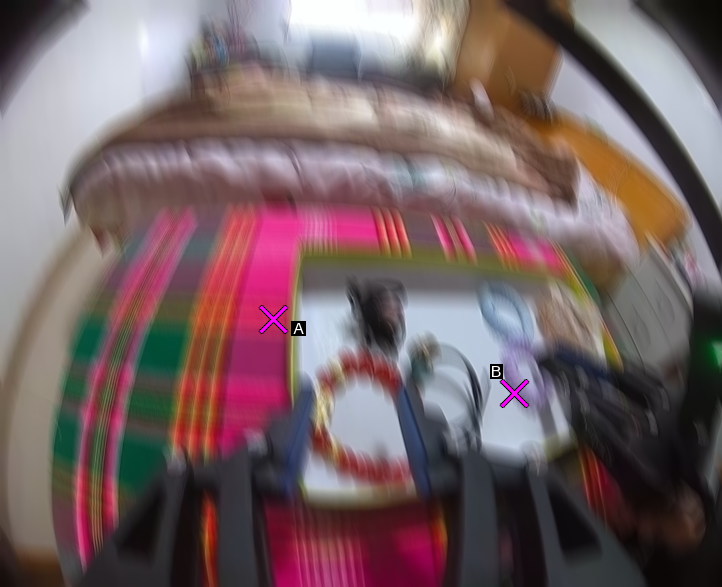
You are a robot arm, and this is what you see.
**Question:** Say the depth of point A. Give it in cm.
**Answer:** ~18.0 cm.

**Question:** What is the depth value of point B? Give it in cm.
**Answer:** ~17.3 cm.

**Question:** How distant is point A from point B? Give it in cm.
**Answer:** ~17.8 cm.

